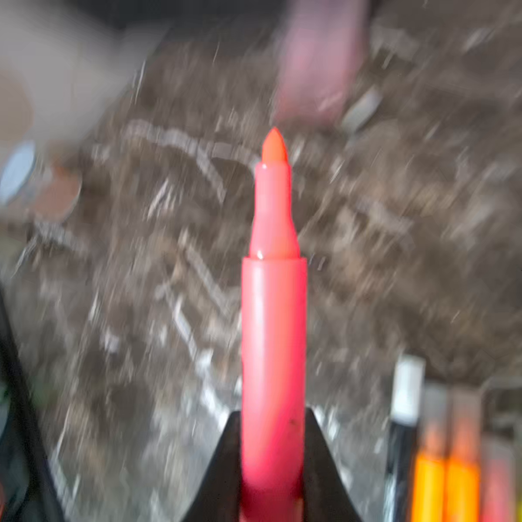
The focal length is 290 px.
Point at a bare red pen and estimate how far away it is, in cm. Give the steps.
Position in the image: (265, 374)
Edge pixels: (242, 324), (305, 325)
Size in pixels = sqrt((305 - 242)^2 + (325 - 324)^2) = 63 px
True size: about 1.5 cm
Distance = focal length * true size / size in pixels = 290 * 1.5 / 63 = 6.9 cm
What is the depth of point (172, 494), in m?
0.223
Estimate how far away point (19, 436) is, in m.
0.299
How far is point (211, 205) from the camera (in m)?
0.303
